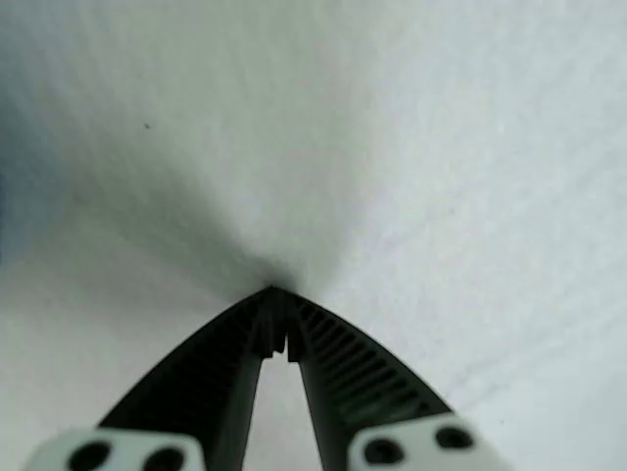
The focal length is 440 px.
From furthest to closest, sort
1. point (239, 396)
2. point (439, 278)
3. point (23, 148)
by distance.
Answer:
1. point (439, 278)
2. point (23, 148)
3. point (239, 396)

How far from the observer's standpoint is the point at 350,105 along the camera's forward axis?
4.52 inches

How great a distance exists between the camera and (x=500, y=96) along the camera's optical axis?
4.59 inches

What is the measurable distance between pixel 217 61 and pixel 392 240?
0.072m

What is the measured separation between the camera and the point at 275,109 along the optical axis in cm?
11.4

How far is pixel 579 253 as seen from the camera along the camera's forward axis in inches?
5.71

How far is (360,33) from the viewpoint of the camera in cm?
10.6

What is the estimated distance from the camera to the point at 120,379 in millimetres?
163

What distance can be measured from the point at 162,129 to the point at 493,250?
10.6 cm

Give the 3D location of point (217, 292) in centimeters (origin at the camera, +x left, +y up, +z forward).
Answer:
(3.1, -1.8, 14.4)

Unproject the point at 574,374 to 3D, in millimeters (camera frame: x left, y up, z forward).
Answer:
(-104, -55, 178)

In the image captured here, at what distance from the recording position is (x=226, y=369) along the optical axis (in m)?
0.095

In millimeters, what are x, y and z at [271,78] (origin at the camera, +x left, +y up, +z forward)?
(10, 39, 110)

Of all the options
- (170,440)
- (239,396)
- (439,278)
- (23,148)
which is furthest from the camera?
(439,278)

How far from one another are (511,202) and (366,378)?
7.5cm

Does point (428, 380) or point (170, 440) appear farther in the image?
point (428, 380)

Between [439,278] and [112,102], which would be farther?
[439,278]

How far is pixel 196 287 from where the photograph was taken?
0.143m

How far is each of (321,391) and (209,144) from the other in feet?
0.226

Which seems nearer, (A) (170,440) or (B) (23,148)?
(A) (170,440)

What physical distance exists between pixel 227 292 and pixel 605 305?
133 mm

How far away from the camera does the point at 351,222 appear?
13.3 cm

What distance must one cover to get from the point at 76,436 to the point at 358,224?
0.089m
